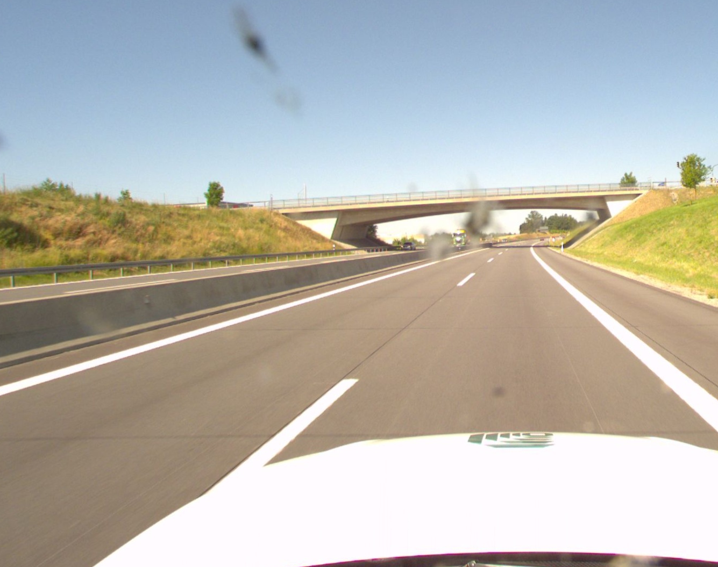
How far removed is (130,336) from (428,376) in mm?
5910

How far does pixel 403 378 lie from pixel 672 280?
1378 centimetres

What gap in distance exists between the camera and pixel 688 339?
265 inches

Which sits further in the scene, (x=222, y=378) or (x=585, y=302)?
(x=585, y=302)

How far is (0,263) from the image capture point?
31.9 meters

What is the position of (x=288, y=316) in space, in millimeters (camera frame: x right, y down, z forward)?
(-1240, 630, 11477)

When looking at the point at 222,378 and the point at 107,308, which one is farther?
the point at 107,308

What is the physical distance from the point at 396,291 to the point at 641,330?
8897mm

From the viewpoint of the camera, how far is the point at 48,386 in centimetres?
684

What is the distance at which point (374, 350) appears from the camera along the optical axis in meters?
7.57

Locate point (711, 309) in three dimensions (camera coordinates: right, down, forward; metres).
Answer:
(7.05, 0.62, 9.15)

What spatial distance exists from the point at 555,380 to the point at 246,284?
1016 centimetres

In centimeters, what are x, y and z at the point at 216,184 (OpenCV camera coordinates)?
(-1701, -1279, 7372)

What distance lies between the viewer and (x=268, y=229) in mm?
65118

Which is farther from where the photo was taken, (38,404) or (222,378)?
(222,378)

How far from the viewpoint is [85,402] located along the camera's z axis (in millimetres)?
6018

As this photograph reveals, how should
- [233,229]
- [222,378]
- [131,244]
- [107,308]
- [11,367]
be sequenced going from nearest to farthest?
[222,378]
[11,367]
[107,308]
[131,244]
[233,229]

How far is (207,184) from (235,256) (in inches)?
1344

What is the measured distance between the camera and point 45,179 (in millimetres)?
52821

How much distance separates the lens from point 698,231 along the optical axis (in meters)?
28.2

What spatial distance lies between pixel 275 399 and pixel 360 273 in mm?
17240

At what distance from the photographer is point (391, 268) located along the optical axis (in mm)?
27755

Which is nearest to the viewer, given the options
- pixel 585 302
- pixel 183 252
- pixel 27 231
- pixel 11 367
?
pixel 11 367
